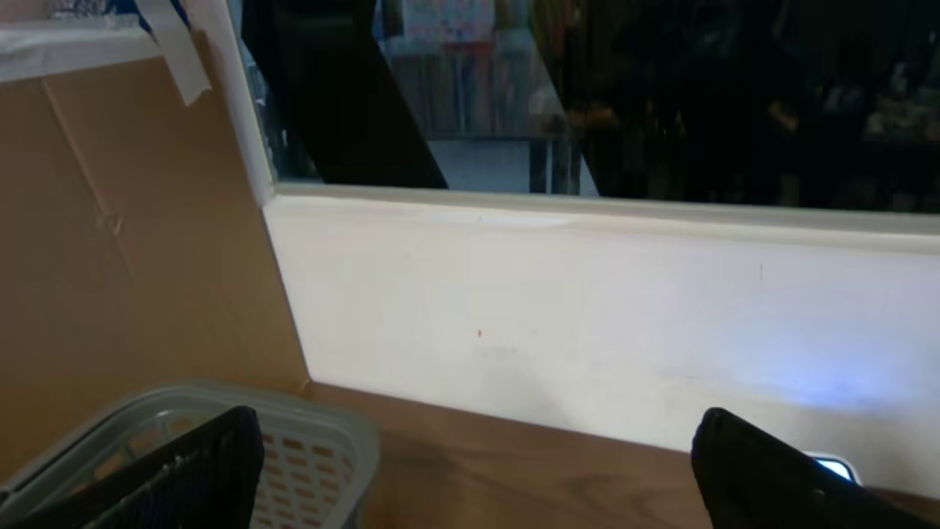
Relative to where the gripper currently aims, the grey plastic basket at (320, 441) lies 145 mm left and 279 mm down.
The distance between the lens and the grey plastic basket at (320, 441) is 454 mm.
